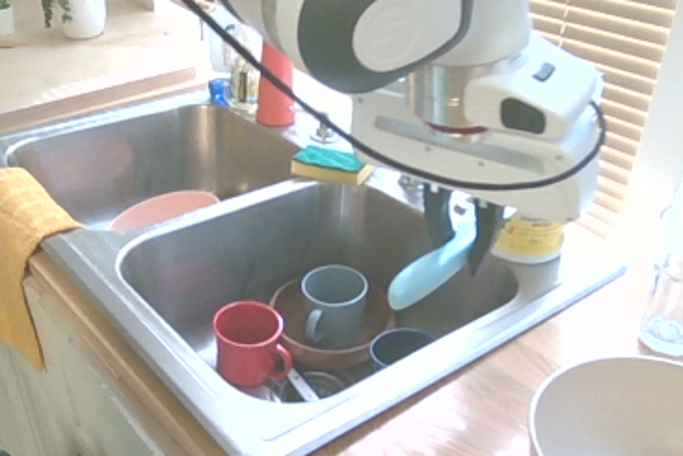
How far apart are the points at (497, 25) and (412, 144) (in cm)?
13.3
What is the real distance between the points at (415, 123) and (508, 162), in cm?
7.9
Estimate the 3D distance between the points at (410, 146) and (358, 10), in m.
0.20
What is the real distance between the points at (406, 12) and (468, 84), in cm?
9.3
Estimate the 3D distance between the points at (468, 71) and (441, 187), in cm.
13.4
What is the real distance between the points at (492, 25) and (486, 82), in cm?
3.5
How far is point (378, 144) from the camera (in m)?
0.59
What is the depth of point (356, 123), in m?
0.59
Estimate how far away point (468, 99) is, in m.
0.48
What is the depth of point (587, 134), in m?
0.48
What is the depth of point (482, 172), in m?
0.54
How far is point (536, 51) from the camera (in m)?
0.48
